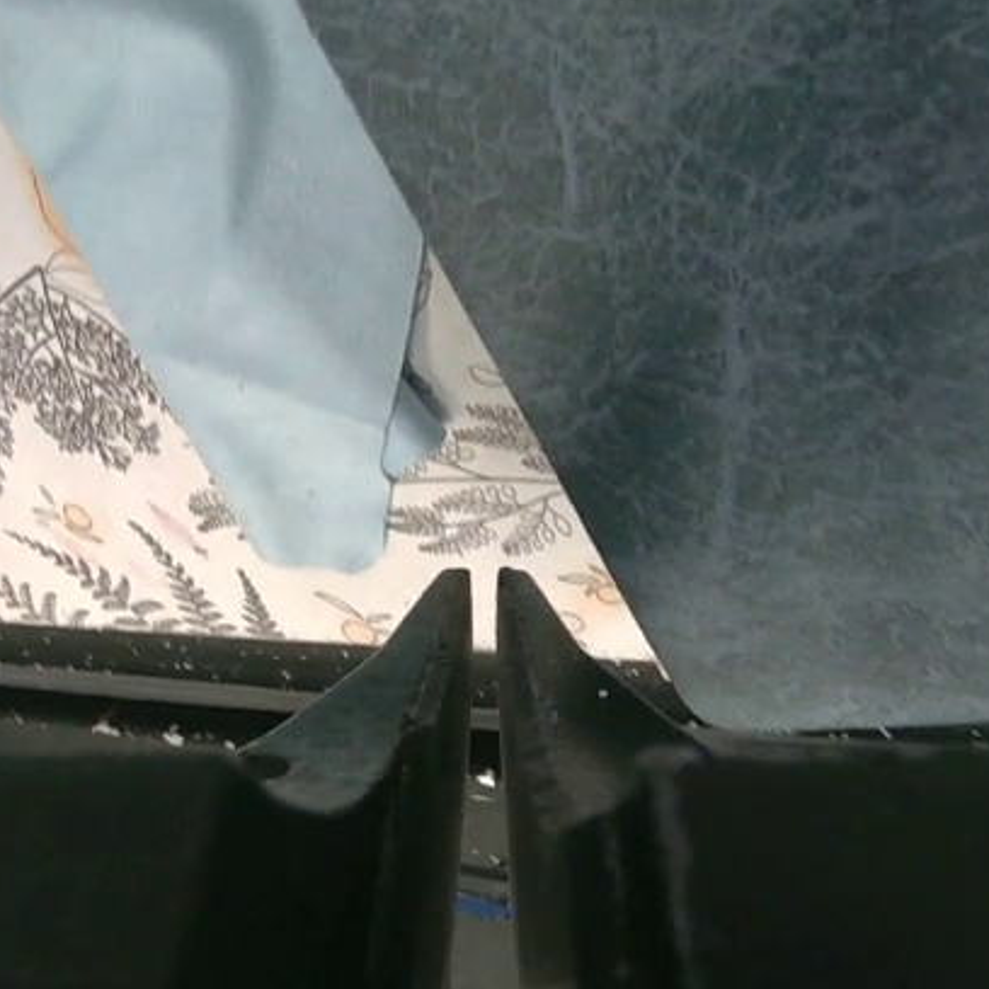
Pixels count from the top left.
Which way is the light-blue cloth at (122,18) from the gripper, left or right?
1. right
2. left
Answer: 2
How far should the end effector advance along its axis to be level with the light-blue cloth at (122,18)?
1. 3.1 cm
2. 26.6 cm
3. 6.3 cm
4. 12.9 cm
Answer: 3
